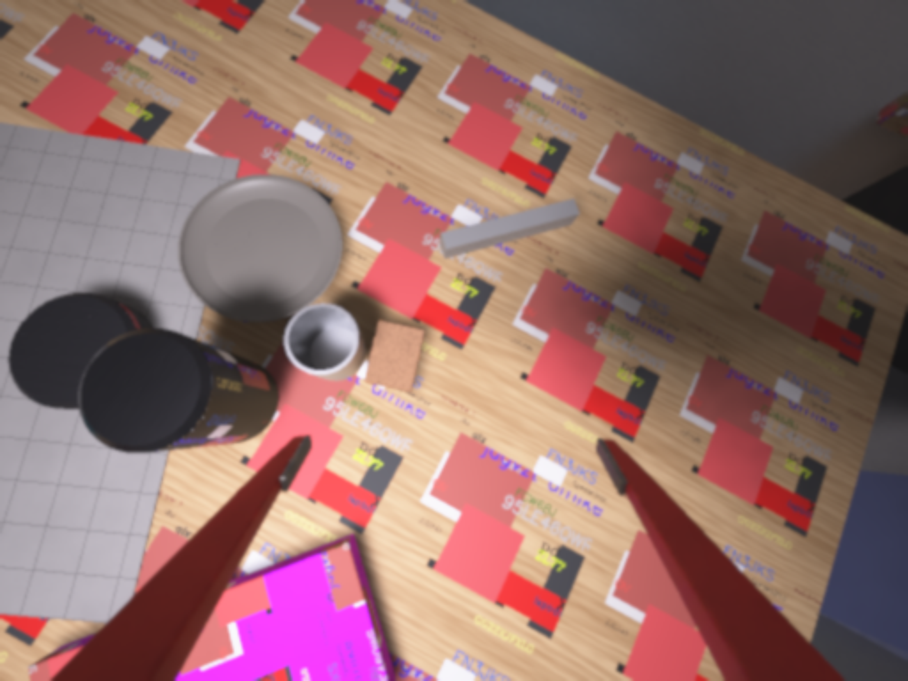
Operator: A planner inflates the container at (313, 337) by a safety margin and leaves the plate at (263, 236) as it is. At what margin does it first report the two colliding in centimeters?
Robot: 1.8
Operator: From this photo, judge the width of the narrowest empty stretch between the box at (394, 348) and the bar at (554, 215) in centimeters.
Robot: 7.1
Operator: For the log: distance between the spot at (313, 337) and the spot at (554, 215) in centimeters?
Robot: 23.1
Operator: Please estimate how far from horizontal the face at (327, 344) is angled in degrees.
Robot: 1
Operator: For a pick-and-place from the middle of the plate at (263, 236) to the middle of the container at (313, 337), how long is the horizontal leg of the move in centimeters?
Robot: 10.8
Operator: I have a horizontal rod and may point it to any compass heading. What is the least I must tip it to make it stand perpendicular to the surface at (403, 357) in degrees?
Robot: 90
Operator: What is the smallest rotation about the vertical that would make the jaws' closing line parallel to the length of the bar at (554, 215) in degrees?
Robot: 18
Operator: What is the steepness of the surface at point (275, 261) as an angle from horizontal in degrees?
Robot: 0
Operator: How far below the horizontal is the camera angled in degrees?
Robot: 78
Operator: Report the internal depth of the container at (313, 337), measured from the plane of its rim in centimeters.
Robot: 5.8
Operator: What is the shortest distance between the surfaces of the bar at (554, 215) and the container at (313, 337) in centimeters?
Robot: 9.9
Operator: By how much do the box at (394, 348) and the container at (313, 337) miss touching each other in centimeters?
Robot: 0.5
